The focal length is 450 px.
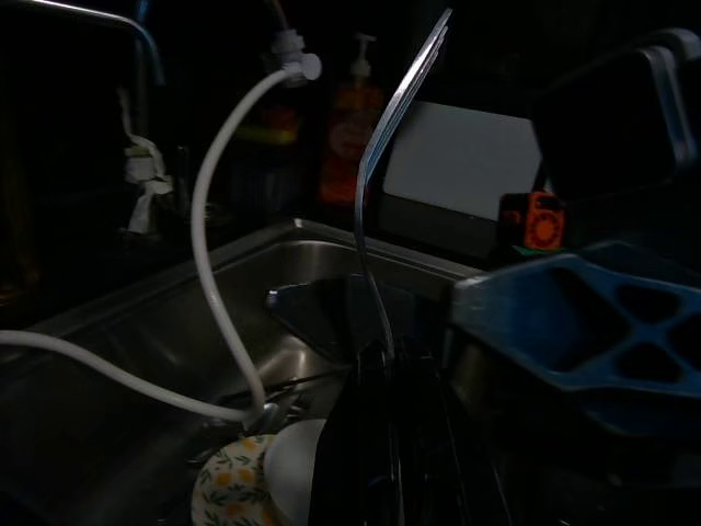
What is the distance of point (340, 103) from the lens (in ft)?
2.229

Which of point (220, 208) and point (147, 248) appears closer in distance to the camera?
point (147, 248)

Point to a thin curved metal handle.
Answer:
(364, 197)

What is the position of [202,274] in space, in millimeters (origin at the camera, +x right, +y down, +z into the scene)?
(-112, 10, 327)

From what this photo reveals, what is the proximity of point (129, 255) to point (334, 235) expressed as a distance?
0.299 m

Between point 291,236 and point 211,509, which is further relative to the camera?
point 291,236

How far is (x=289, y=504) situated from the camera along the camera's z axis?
416 millimetres

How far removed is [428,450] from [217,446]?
503 millimetres

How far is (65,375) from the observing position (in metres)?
0.360

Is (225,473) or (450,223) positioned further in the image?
(450,223)

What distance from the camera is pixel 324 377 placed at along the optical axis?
2.055 ft

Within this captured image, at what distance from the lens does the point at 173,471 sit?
1.549 feet

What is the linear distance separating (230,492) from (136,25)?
41.2 cm

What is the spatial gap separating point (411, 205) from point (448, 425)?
0.775 metres

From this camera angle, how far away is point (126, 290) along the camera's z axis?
1.418ft

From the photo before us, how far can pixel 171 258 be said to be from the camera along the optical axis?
484 millimetres

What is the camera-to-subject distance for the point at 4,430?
0.326 meters

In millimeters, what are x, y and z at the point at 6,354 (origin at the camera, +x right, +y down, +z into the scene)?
(-256, 69, 324)
